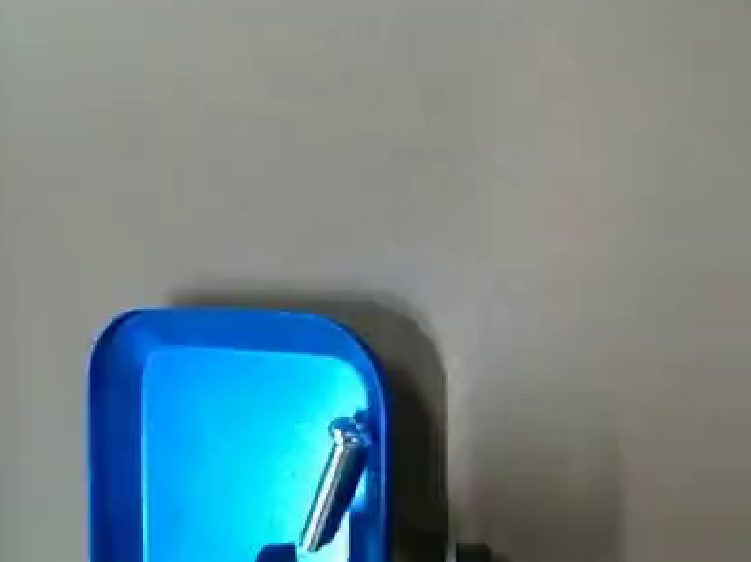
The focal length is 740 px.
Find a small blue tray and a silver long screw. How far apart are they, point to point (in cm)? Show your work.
Small blue tray: pixel (220, 431), depth ~ 18.7 cm
Silver long screw: pixel (330, 481), depth ~ 16.3 cm
Offset in the image plane ~ 3.2 cm
Depth offset = 18.7 - 16.3 = 2.4 cm
Distance = sqrt(offset in the image plane**2 + depth offset**2) = sqrt(3.2**2 + 2.4**2) = 4.0 cm
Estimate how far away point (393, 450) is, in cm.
16.9
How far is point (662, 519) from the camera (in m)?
0.143
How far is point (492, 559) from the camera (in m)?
0.159
